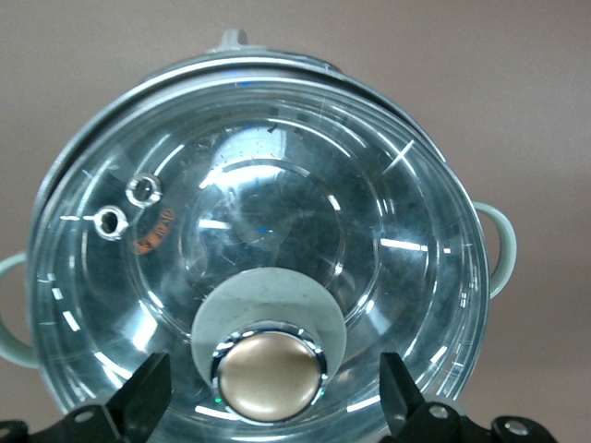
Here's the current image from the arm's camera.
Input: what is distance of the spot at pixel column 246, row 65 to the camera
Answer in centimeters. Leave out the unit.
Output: 15
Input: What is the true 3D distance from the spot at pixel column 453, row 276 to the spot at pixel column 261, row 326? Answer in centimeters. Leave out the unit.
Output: 10
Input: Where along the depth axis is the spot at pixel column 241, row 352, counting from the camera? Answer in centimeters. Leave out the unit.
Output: 13
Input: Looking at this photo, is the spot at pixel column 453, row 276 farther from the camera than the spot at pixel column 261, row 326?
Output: yep
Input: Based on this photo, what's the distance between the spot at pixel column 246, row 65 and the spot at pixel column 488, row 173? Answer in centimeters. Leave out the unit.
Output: 27
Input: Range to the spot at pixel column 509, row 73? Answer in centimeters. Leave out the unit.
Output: 31
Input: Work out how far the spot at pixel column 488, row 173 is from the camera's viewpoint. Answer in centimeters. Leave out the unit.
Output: 33
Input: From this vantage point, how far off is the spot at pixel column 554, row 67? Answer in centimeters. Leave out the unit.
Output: 31
